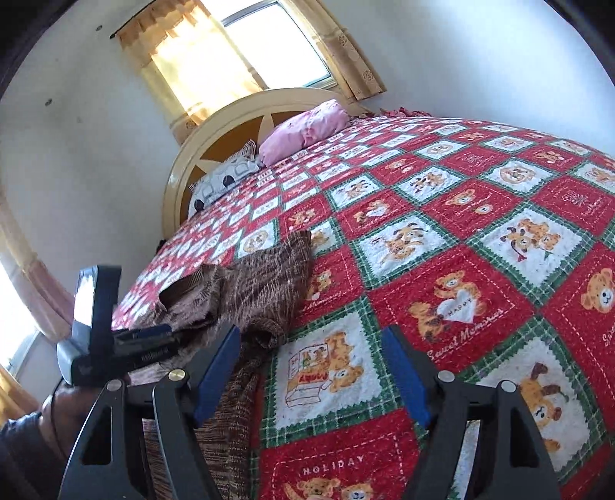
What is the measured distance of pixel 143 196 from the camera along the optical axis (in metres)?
1.656

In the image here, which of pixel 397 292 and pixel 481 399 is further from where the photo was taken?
pixel 397 292

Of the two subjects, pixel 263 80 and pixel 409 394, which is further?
pixel 263 80

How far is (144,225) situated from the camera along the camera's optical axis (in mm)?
1783

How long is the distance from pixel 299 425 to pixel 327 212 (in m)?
0.314

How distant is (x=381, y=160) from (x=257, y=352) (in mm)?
412

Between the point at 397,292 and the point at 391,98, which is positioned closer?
the point at 397,292

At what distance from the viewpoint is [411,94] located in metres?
1.389

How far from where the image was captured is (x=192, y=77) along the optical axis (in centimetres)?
121.5

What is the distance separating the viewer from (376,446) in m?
0.092

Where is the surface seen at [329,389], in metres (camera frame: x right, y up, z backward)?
(0.013, -0.080, -0.137)

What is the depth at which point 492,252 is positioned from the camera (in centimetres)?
14.2

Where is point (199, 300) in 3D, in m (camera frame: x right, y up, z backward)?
(-0.168, -0.055, -0.334)

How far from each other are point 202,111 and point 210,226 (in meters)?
1.229

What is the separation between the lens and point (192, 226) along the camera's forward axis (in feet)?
3.749

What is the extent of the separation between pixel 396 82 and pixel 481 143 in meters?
1.634

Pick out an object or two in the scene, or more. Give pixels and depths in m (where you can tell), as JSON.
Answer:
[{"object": "curtained window", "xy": [269, 42]}, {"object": "grey patterned pillow", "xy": [227, 177], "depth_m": 1.359}, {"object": "bedspread", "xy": [461, 231], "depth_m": 0.183}, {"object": "pink pillow", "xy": [304, 131], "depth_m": 1.148}, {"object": "cream arched headboard", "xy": [231, 112], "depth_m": 1.370}]

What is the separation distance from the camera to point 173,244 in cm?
107.3
